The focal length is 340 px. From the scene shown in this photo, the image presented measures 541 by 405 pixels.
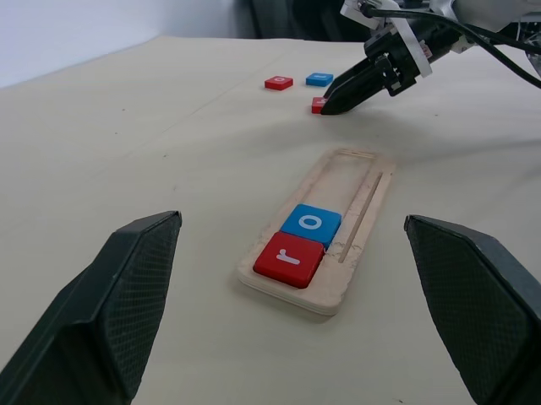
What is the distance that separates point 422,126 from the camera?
347 mm

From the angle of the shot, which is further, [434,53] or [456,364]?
[434,53]

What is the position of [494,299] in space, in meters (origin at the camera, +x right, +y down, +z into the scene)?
(0.044, 0.019, 0.065)

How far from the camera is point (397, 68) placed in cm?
31.2

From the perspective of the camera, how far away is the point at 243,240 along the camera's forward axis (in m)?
0.21

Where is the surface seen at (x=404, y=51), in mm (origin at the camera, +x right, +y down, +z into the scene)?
(122, -140, 301)

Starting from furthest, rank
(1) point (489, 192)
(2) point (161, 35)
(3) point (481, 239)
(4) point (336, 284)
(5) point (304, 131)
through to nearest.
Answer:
(2) point (161, 35), (5) point (304, 131), (1) point (489, 192), (4) point (336, 284), (3) point (481, 239)

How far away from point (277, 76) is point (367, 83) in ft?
0.69

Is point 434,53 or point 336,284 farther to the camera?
point 434,53

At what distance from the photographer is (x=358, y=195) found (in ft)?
0.81

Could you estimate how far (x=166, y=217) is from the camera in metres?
0.09

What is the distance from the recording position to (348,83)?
345 millimetres

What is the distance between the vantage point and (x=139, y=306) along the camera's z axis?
0.230 feet

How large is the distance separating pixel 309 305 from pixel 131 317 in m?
0.12

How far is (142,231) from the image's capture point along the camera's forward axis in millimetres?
76

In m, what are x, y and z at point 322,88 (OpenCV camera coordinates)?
(0.071, -0.161, 0.458)

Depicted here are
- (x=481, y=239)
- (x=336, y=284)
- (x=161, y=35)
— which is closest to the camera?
(x=481, y=239)

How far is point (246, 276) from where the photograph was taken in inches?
7.23

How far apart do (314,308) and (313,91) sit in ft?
1.14

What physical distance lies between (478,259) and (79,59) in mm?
771

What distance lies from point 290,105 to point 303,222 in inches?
9.50

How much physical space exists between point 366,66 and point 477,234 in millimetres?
302
